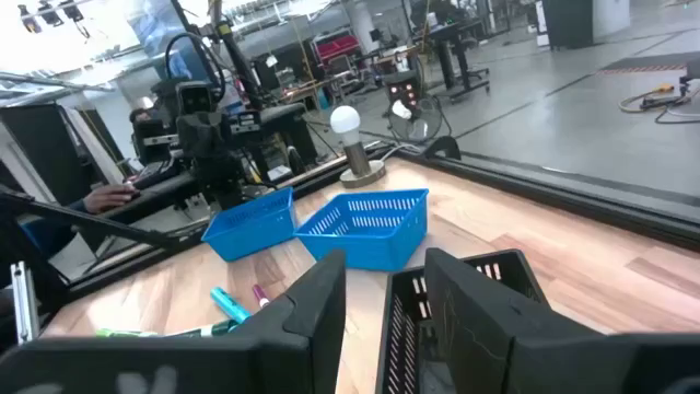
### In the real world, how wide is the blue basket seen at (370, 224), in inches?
6.5 inches

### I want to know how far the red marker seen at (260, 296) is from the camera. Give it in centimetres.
45.3 centimetres

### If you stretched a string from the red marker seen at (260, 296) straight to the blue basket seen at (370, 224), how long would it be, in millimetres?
178 millimetres

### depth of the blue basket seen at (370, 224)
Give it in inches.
20.3 inches

